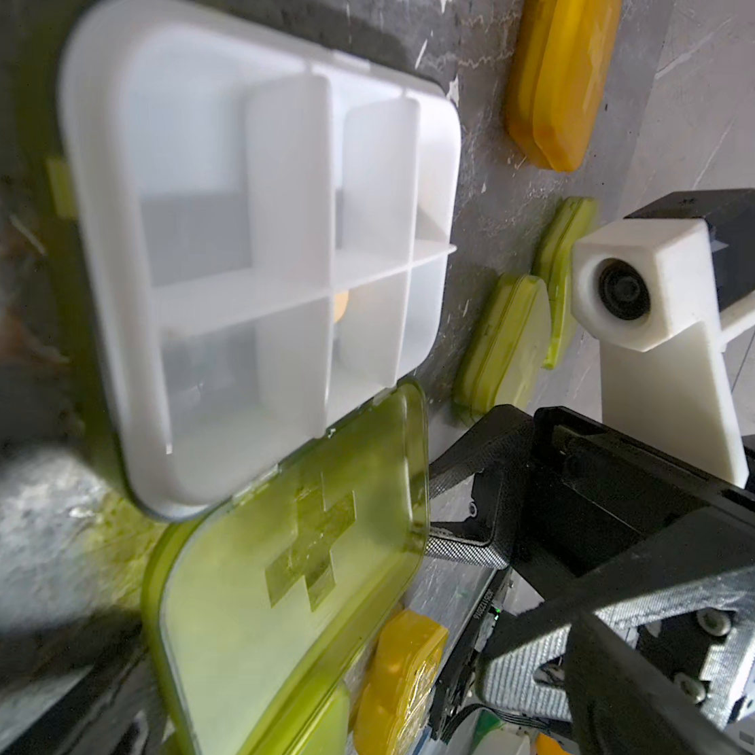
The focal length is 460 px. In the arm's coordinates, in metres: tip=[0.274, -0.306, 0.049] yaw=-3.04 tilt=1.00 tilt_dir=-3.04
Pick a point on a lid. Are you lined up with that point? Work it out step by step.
Lid: at (281, 586)
Spot straight below the gripper: (267, 585)
Gap right in the picture ≈ 0.004 m
Gap up in the picture ≈ -0.003 m
Picture right, in the arm's axes = (cos(yaw), sin(yaw)) = (cos(-3.04), sin(-3.04)) = (-0.995, -0.101)
Picture up, in the arm's axes = (-sin(yaw), cos(yaw)) = (0.101, -0.995)
Move = gap right × picture right + gap up × picture up = 0.004 × (-0.995, -0.101) + (-0.003) × (0.101, -0.995) = (-0.004, 0.003) m
New position = tip + move = (0.274, -0.306) + (-0.004, 0.003) = (0.270, -0.303) m
Distance to move = √((-0.004)² + 0.003²) = 0.005 m
Lined up (within 0.02 m)? 0.005 < 0.02, so yes
